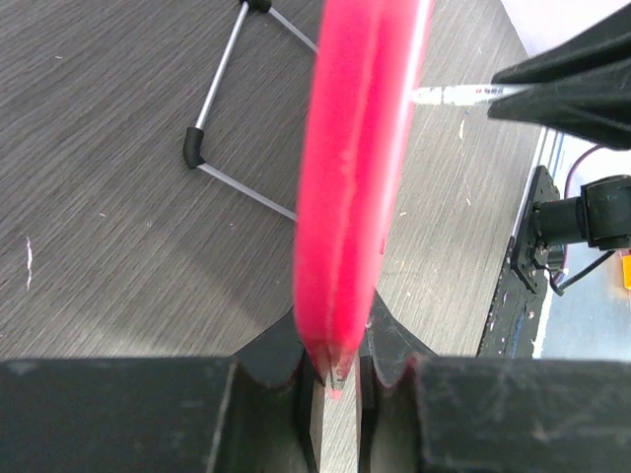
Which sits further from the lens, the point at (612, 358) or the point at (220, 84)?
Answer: The point at (612, 358).
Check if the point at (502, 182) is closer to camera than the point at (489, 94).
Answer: No.
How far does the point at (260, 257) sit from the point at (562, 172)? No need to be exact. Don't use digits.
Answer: Twenty-four inches.
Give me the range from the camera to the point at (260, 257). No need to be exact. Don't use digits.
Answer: Twelve inches.
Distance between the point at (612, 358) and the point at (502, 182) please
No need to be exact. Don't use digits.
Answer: Eighteen inches.
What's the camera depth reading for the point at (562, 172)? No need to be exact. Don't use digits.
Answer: Twenty-seven inches.
